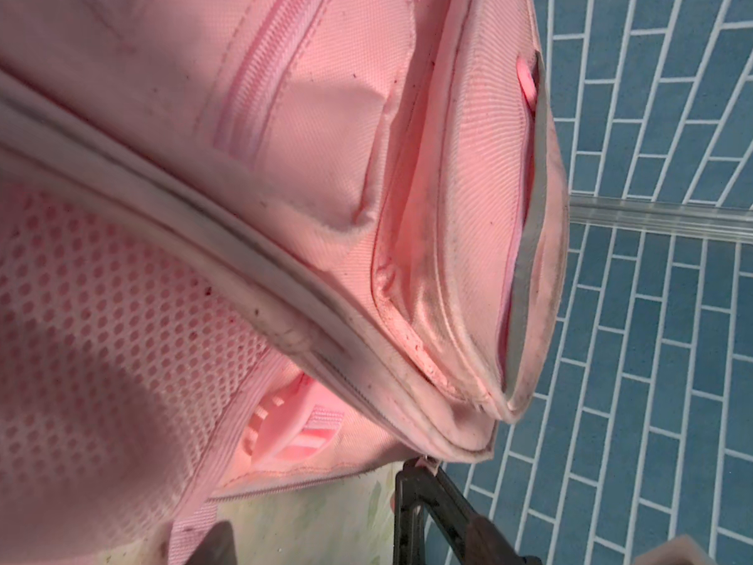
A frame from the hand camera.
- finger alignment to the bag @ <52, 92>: 4.4 cm left and 8.4 cm up
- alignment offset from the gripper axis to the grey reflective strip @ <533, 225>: 10.1 cm right and 1.5 cm up
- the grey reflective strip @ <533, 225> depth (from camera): 22.5 cm
